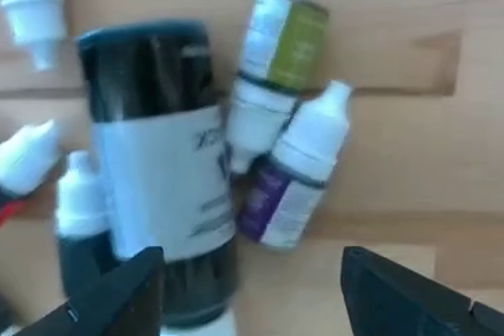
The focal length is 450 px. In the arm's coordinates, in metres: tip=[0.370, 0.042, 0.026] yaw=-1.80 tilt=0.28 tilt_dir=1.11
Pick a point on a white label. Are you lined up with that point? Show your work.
White label: at (156, 176)
Where the gripper would land: (275, 246)
Error right in the image ≈ -0.028 m
Error up in the image ≈ 0.022 m
Image right, in the arm's axes = (cos(yaw), sin(yaw)) = (cos(-1.80), sin(-1.80)) = (-0.227, -0.974)
Image up, in the arm's axes = (-sin(yaw), cos(yaw)) = (0.974, -0.227)
Move = error right × image right + error up × image up = -0.028 × (-0.227, -0.974) + 0.022 × (0.974, -0.227) = (0.028, 0.022) m
Target = tip + move = (0.370, 0.042) + (0.028, 0.022) = (0.398, 0.064) m
Length of the move = √(0.028² + 0.022²) = 0.036 m
Lined up (within 0.02 m)? 0.036 ≥ 0.02, so no
